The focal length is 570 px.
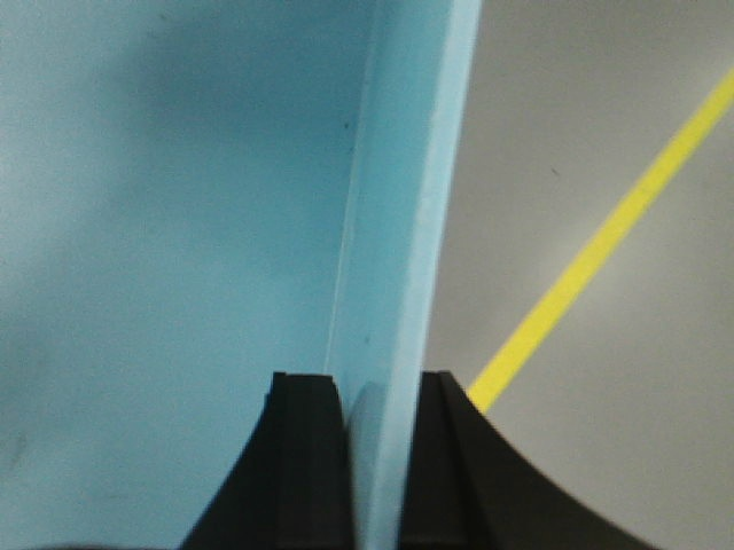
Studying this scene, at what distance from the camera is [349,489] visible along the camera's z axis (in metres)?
0.085

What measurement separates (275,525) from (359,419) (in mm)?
30

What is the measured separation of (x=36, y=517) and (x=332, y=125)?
6.01 inches

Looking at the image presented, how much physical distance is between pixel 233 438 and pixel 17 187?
103 mm

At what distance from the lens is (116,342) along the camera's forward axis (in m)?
0.171

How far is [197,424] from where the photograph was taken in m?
0.178

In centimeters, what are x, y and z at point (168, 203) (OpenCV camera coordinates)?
(-6.0, -1.6, 17.1)

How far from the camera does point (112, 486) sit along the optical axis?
174 millimetres

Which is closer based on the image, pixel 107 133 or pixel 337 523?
pixel 337 523

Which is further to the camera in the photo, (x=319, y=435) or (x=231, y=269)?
(x=231, y=269)

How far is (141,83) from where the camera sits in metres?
0.176

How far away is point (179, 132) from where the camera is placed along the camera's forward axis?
17.0cm

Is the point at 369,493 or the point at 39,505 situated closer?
the point at 369,493

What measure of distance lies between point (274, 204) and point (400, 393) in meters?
0.102

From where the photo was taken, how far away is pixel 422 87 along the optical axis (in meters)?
0.104

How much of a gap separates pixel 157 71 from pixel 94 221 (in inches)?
2.00

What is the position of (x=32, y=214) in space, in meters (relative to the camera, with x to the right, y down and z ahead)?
(-0.099, -0.012, 0.169)

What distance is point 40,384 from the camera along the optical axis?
0.170m

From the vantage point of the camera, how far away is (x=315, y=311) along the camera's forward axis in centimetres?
19.2

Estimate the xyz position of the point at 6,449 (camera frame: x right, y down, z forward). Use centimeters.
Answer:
(-10.8, 5.8, 17.0)
